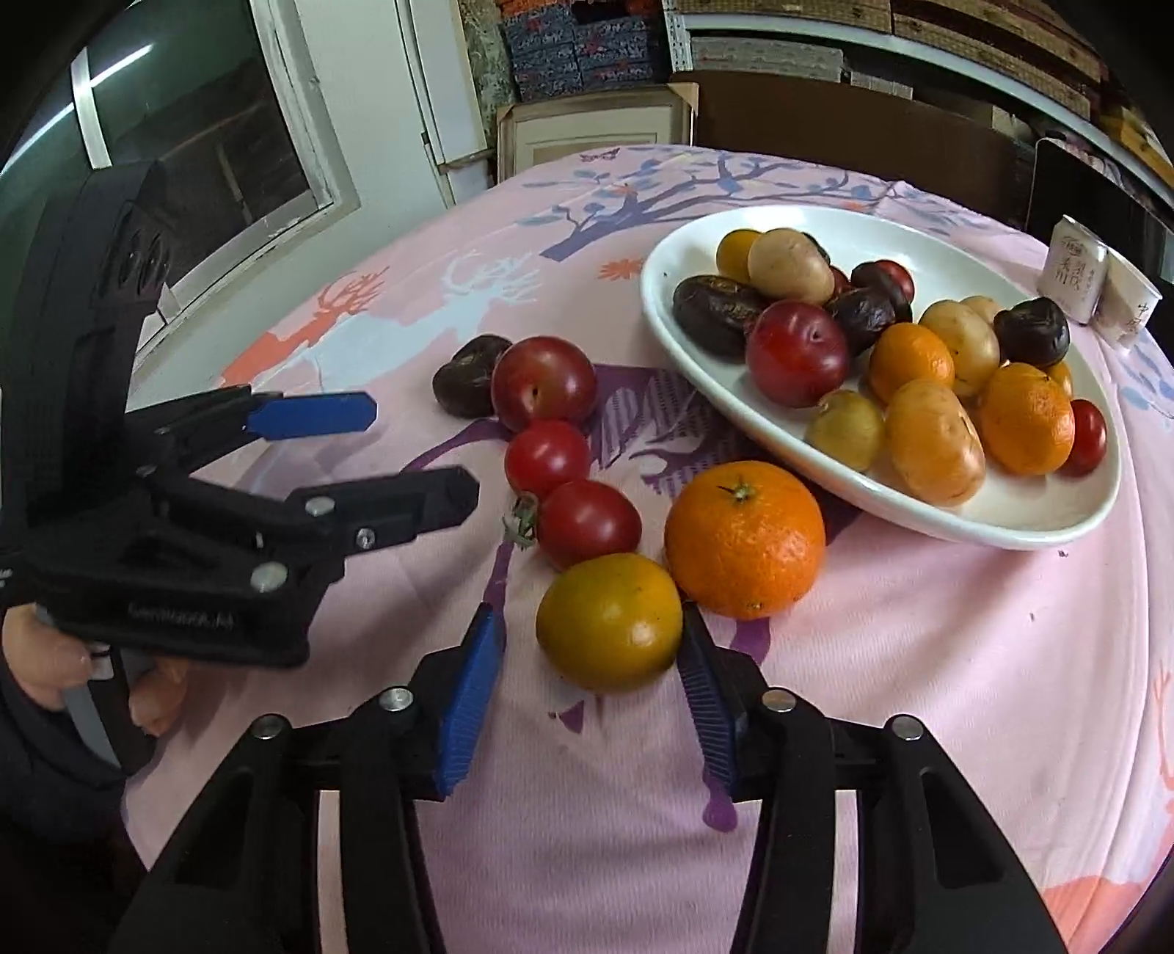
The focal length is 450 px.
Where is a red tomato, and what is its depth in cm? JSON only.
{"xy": [585, 521], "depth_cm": 12.6}
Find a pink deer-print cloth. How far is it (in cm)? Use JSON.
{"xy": [588, 833], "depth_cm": 9.5}
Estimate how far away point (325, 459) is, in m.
0.20
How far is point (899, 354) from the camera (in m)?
0.13
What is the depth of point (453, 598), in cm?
14.4
